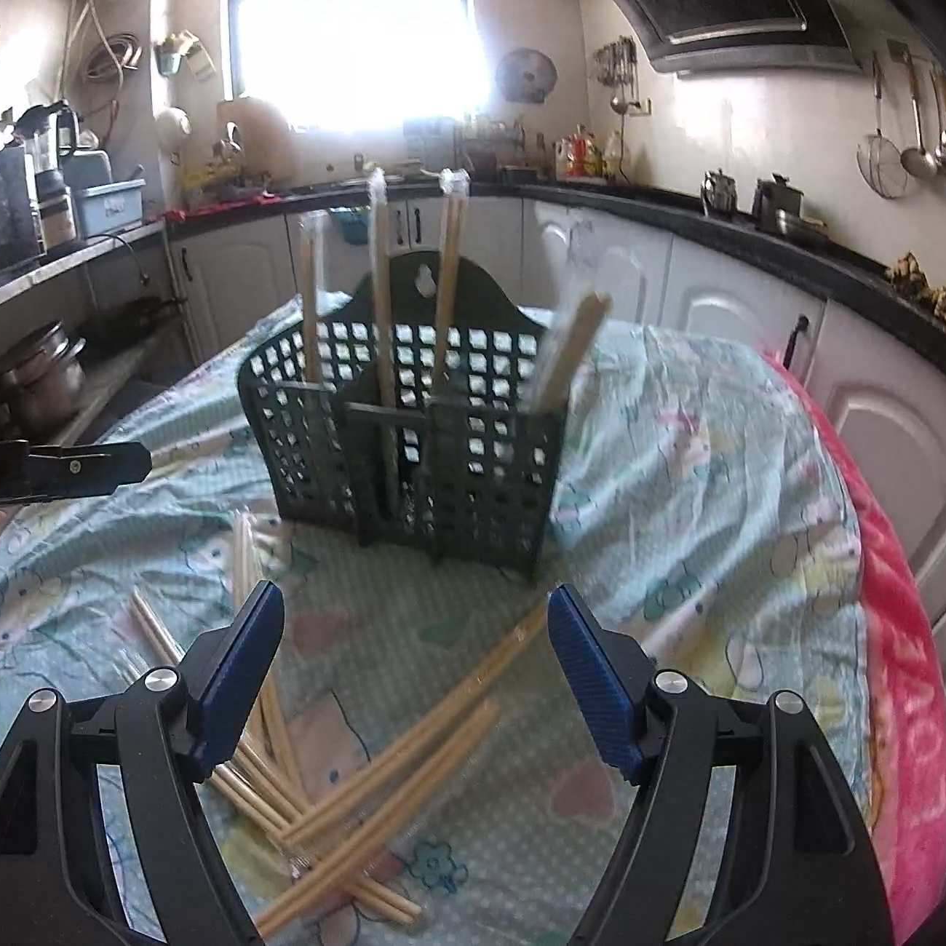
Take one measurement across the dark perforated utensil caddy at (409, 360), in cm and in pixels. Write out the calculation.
True size ≈ 17.4 cm
Edges: (375, 540), (431, 251)
Size in pixels = √((431 - 375)² + (540 - 251)²) = 294 px
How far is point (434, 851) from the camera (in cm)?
13.4
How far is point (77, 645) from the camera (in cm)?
21.1
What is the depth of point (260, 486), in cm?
32.7
